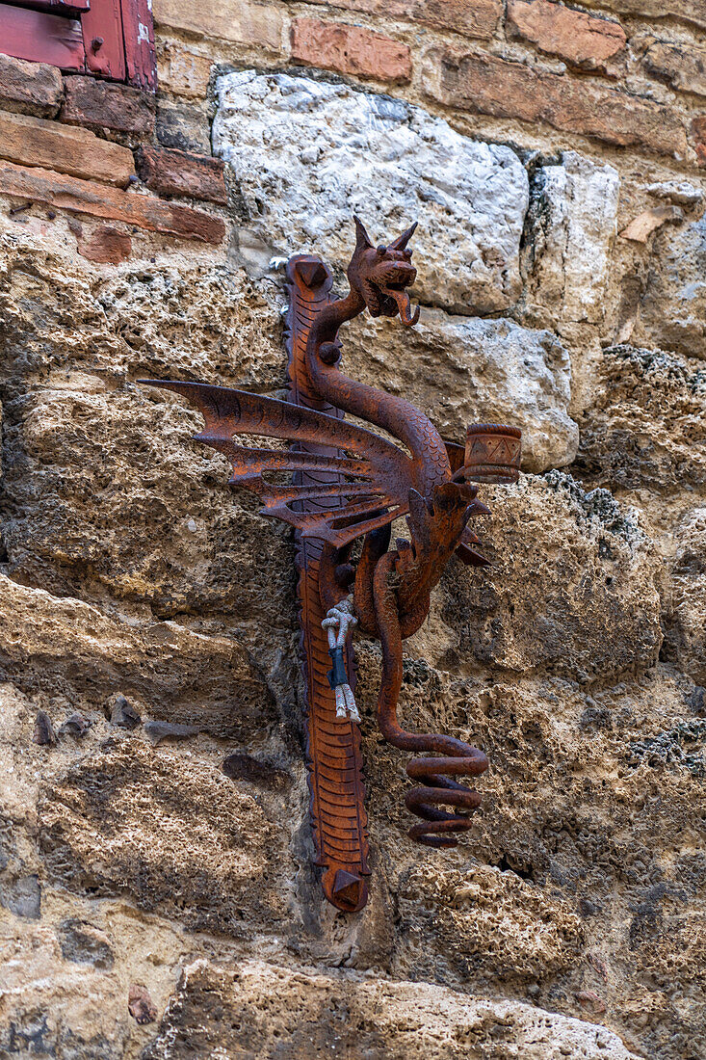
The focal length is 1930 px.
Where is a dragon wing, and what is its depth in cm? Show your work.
Position in the image: (290, 422)
Opposite edges: (141, 380), (404, 513)
Size in pixels = sqrt((404 - 141)^2 + (513 - 380)^2) = 295 px
Real size: about 29.2 cm
Depth = focal length * real size / size in pixels = 1930 * 29.2 / 295 = 191.0 cm
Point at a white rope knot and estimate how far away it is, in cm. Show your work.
Position in the image: (338, 656)
Opposite edges: (337, 603), (346, 718)
Size in pixels = sqrt((346 - 337)^2 + (718 - 603)^2) = 115 px
Real size: about 11.1 cm
Depth = focal length * real size / size in pixels = 1930 * 11.1 / 115 = 186.3 cm
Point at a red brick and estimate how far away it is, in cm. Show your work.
Position in the image: (554, 101)
Opposite edges: (429, 71), (685, 137)
Size in pixels = sqrt((685 - 429)^2 + (137 - 71)^2) = 264 px
Real size: about 31.5 cm
Depth = focal length * real size / size in pixels = 1930 * 31.5 / 264 = 230.3 cm
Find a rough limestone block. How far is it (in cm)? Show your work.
Position in the image: (372, 180)
Opposite edges: (218, 115), (518, 248)
Size in pixels = sqrt((518 - 218)^2 + (248 - 115)^2) = 328 px
Real size: about 36.9 cm
Depth = focal length * real size / size in pixels = 1930 * 36.9 / 328 = 217.1 cm
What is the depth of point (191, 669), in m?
1.932
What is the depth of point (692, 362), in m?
2.260
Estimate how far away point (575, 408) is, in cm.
220.1
